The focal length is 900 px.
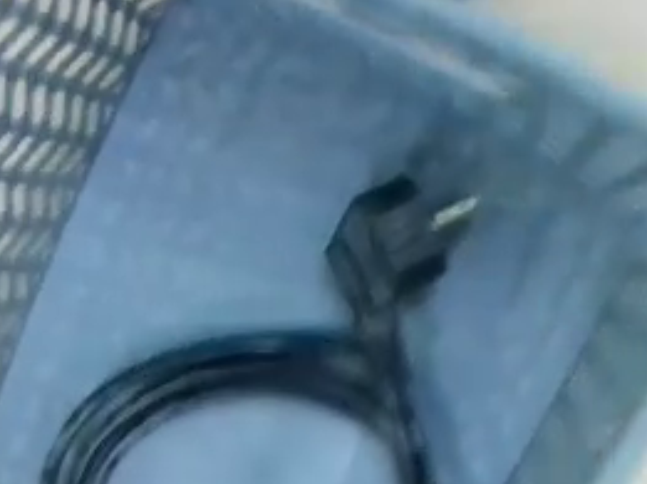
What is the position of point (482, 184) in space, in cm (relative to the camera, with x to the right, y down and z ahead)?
(5.6, -2.1, 31.8)

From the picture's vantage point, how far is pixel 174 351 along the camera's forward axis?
1.130 feet

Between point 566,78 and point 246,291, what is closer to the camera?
point 566,78

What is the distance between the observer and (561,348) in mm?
312

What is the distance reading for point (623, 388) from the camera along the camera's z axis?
22.1 cm

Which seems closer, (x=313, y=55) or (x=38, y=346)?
(x=313, y=55)

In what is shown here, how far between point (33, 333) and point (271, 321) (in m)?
0.104

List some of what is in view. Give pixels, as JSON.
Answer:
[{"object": "coiled power cord", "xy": [231, 482]}]

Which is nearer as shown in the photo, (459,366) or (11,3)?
(11,3)

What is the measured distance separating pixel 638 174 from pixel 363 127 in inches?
4.46

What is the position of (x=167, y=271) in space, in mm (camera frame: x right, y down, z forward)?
(-61, 11, 347)

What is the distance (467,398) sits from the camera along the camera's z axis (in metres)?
0.321

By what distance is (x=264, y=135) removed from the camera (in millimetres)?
336

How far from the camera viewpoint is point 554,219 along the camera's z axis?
12.28 inches

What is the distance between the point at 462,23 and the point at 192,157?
16.6cm

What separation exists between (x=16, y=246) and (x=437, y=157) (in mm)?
160

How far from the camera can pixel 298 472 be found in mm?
337

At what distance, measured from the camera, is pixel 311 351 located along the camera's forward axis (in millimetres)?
330
